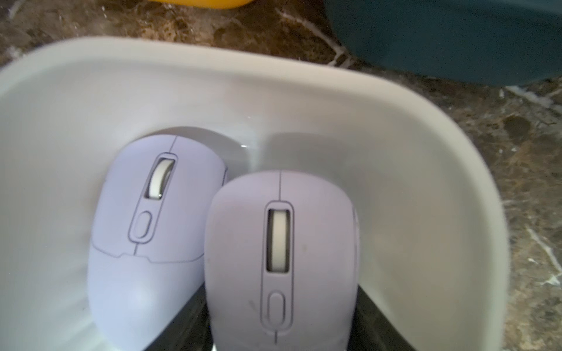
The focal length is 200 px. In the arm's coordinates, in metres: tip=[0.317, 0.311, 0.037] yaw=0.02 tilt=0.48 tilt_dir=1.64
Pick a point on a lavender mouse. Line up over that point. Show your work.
Lavender mouse: at (279, 257)
Spot straight below the gripper: (280, 287)
Offset right in the picture ≈ 0.000 m
Offset up in the picture ≈ 0.025 m
Picture right, in the arm's axes = (cos(yaw), sin(yaw)) = (cos(0.02), sin(0.02)) = (1.000, 0.020)
Picture up, in the arm's axes = (-sin(yaw), cos(yaw)) = (-0.020, 1.000)
Move = offset right × picture right + offset up × picture up = 0.000 × (1.000, 0.020) + 0.025 × (-0.020, 1.000) = (-0.001, 0.025) m
New position = tip + move = (0.317, 0.311) + (-0.001, 0.025) = (0.316, 0.336) m
Length of the move = √((-0.001)² + 0.025²) = 0.025 m
Lined up before moving (within 0.02 m)? 0.025 ≥ 0.02, so no
